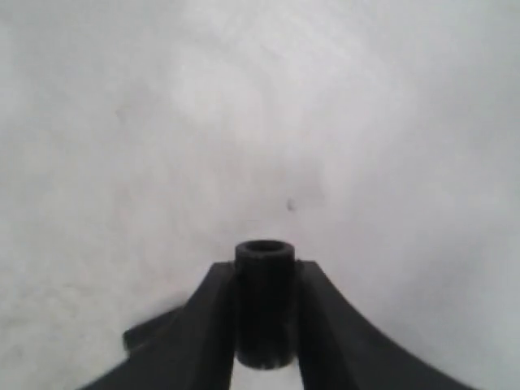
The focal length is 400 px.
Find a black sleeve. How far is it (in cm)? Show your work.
Position in the image: (264, 305)
Opposite edges: (265, 239), (268, 369)
Size in the image = √((268 - 265)² + (369 - 239)²) = 130 px
Real size ≈ 3.4 cm
Distance from the camera = focal length · real size / size in the image = 400 · 3.4 / 130 = 10.5 cm
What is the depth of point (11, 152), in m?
0.193
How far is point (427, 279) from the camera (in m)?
0.229
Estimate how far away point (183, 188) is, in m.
0.207
